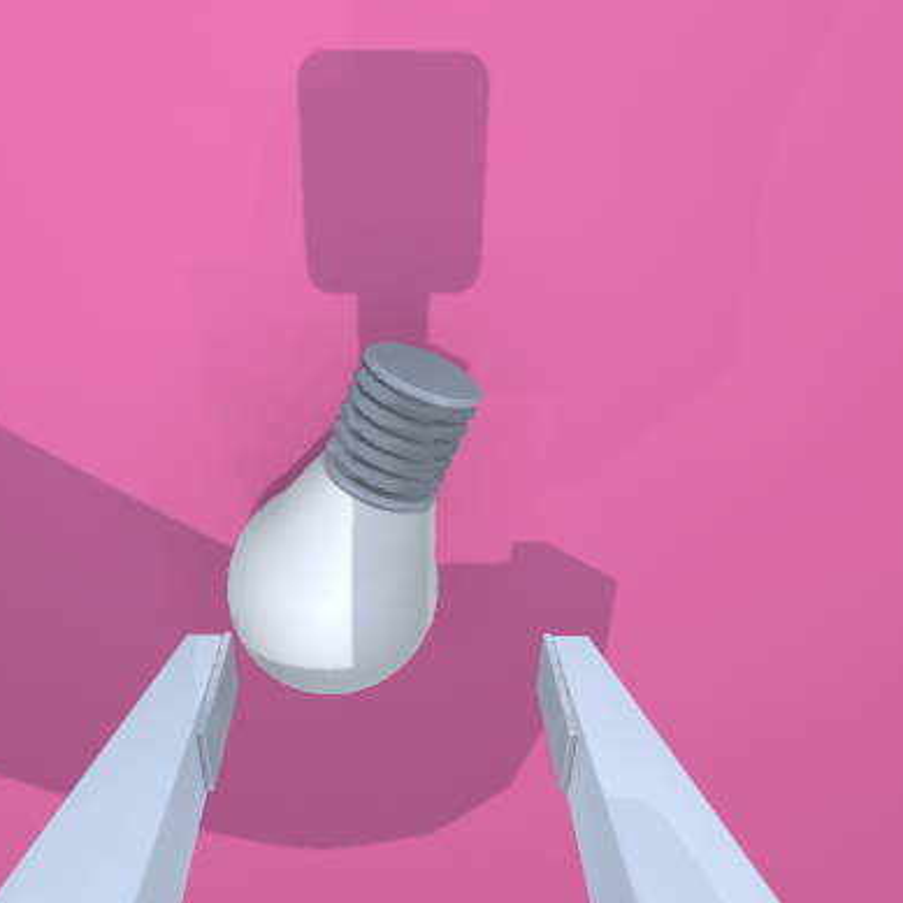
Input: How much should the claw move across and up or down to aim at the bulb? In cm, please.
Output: 0.6 to the left, 2.9 up
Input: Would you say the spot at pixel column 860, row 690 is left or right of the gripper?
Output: right
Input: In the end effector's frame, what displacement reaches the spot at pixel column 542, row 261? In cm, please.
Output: 3.4 to the right, 7.2 up, 4.6 forward
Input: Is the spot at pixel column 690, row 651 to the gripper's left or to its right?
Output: right
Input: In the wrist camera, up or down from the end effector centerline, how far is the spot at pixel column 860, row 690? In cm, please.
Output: 6.5 down
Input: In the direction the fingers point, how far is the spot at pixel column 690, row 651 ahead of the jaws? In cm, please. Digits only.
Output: 4.8
